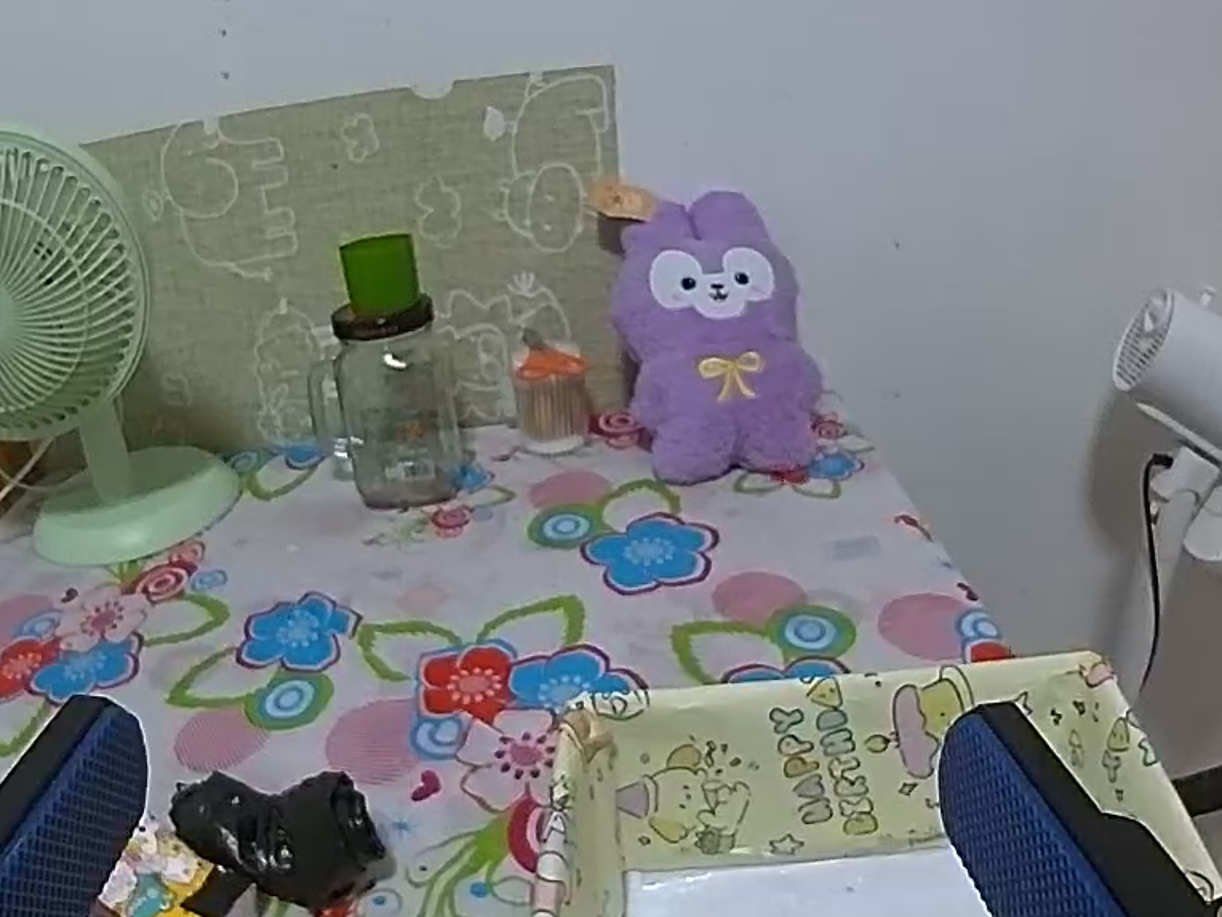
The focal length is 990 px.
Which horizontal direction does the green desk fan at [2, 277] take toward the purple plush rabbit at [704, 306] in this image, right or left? Right.
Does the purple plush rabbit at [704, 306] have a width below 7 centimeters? No.
